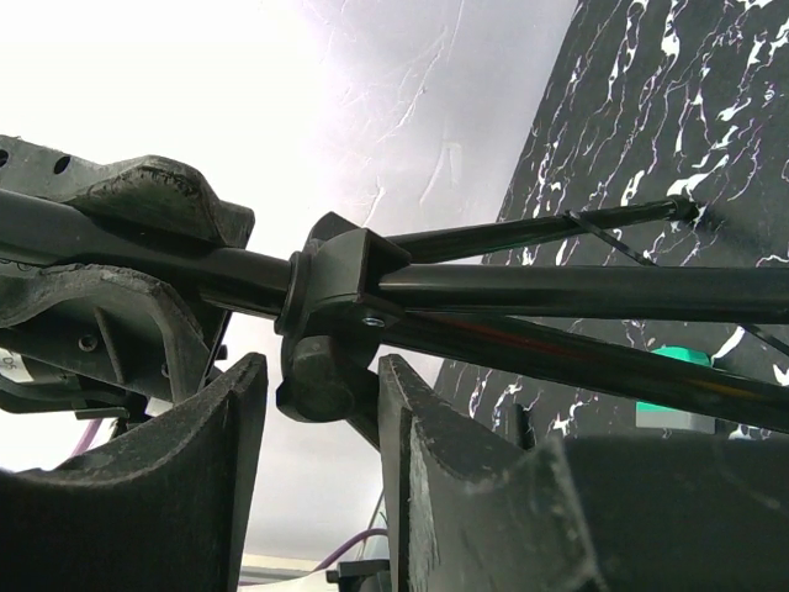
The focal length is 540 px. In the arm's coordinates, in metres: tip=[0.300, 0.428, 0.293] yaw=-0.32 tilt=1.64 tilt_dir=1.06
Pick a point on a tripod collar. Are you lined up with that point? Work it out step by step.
Tripod collar: pixel (335, 279)
Spot straight below the gripper: (319, 364)
Offset right in the picture ≈ 0.024 m
Offset up in the picture ≈ 0.006 m
Picture right, in the arm's axes = (cos(yaw), sin(yaw)) = (cos(-0.32), sin(-0.32)) = (0.949, -0.315)
Picture up, in the arm's axes = (-sin(yaw), cos(yaw)) = (0.315, 0.949)
Move = offset right × picture right + offset up × picture up = 0.024 × (0.949, -0.315) + 0.006 × (0.315, 0.949) = (0.025, -0.002) m
Target = tip + move = (0.300, 0.428) + (0.025, -0.002) = (0.325, 0.426) m
Distance to move = √(0.025² + (-0.002)²) = 0.025 m
Lined up (within 0.02 m)? 0.025 ≥ 0.02, so no
